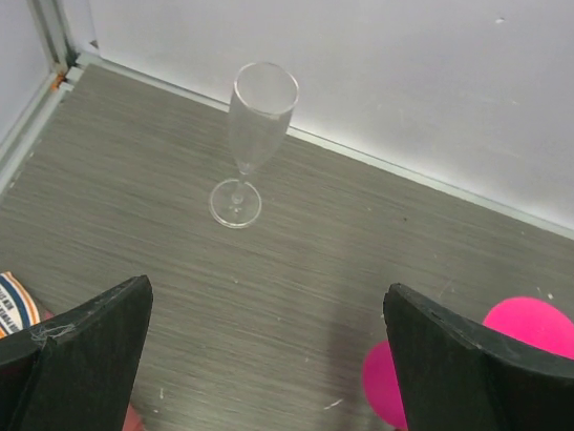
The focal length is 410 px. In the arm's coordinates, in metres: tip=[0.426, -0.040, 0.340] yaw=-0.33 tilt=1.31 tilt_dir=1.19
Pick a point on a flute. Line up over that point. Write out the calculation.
Flute: at (252, 124)
Going straight down, the gripper lands at: (204, 379)
Gap right in the picture ≈ 0.011 m
Gap up in the picture ≈ 0.181 m
Picture right, in the arm's axes = (cos(yaw), sin(yaw)) = (cos(-0.33), sin(-0.33)) = (0.946, -0.324)
Picture up, in the arm's axes = (-sin(yaw), cos(yaw)) = (0.324, 0.946)
Move = gap right * picture right + gap up * picture up = 0.011 * (0.946, -0.324) + 0.181 * (0.324, 0.946) = (0.069, 0.168) m
New position = tip + move = (0.426, -0.040) + (0.069, 0.168) = (0.495, 0.128) m
Length of the move = sqrt(0.069^2 + 0.168^2) = 0.182 m
Lined up already (within 0.02 m)? 0.182 >= 0.02, so no
